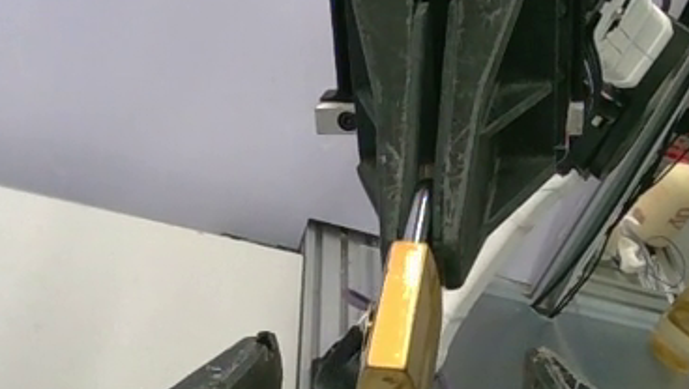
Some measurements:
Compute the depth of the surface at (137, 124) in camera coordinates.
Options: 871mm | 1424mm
871mm
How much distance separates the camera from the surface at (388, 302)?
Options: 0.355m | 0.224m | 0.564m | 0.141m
0.141m
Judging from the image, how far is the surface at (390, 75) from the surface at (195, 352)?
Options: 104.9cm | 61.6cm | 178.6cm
61.6cm
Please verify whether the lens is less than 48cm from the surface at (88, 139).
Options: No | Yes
No
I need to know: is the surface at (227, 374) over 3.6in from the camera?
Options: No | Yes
Yes
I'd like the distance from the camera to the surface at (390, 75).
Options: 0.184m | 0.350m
0.184m
